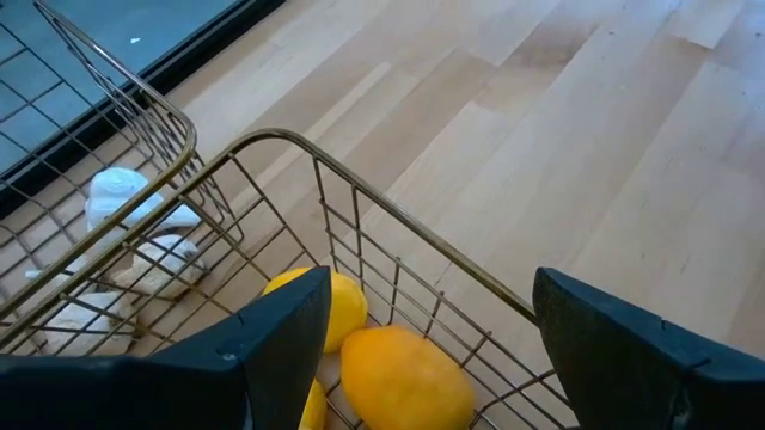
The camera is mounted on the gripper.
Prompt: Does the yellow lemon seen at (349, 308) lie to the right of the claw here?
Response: No.

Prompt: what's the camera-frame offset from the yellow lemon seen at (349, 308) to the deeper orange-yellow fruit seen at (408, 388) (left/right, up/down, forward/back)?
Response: 3.2 centimeters to the right, 3.3 centimeters down, 3.0 centimeters back.

